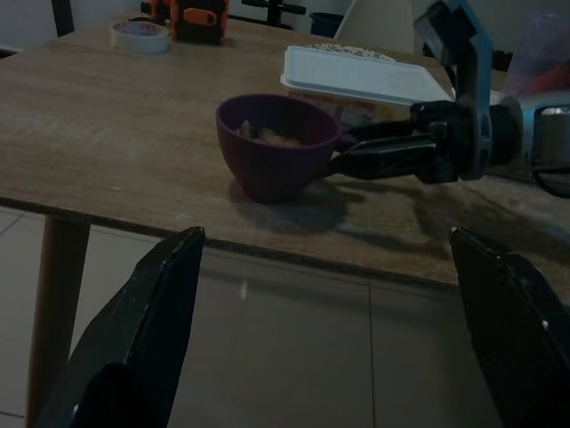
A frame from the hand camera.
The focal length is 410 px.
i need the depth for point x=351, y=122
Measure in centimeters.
I'd say 45.5 cm.
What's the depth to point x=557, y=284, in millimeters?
I'd estimate 299 mm.
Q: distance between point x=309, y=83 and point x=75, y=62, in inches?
About 11.6 in.
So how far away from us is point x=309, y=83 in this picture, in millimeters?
It's roughly 420 mm from the lens.
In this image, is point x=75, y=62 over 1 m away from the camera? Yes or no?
No.
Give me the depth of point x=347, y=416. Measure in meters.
About 0.893 m from the camera.
